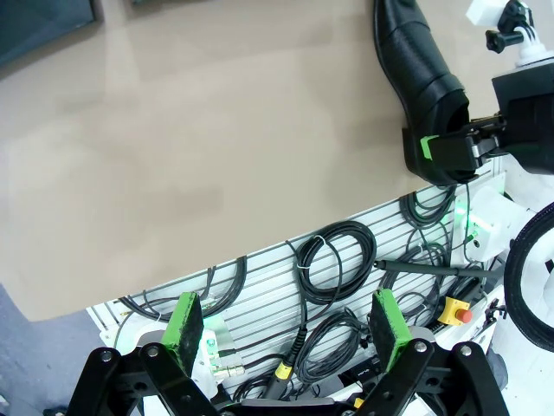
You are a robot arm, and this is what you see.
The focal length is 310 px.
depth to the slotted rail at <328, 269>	24.3 inches
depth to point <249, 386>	26.3 inches
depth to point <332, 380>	30.8 inches
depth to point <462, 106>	12.1 inches
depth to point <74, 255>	11.9 inches
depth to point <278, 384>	26.2 inches
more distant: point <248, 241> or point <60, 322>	point <60, 322>
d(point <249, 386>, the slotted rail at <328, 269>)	13.6 inches
